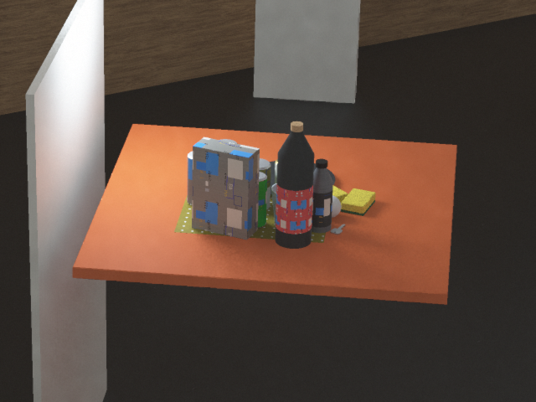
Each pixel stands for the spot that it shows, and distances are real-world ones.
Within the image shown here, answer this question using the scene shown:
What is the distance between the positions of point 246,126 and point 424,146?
2.31 m

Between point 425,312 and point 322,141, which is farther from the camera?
point 425,312

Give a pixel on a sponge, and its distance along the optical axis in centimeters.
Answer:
(358,202), 532.6 centimeters

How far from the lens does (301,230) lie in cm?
512.4

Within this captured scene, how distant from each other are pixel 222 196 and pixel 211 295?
5.303 feet

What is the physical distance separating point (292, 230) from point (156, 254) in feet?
1.10

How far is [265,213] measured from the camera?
5235 mm

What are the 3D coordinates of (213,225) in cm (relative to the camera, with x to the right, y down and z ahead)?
(-13.5, 6.1, 520.2)

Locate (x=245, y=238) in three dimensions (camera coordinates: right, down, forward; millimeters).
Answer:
(-54, 91, 5176)

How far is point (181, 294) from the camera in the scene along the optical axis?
674.2 centimetres

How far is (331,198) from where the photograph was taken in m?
5.20

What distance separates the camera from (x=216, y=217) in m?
5.19

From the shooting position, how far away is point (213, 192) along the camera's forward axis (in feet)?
16.94

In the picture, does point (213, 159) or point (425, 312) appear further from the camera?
point (425, 312)

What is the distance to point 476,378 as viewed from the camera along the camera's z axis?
248.33 inches

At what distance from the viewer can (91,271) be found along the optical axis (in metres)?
5.02

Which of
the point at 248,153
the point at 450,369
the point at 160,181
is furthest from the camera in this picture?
the point at 450,369

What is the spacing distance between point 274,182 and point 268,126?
2.52m
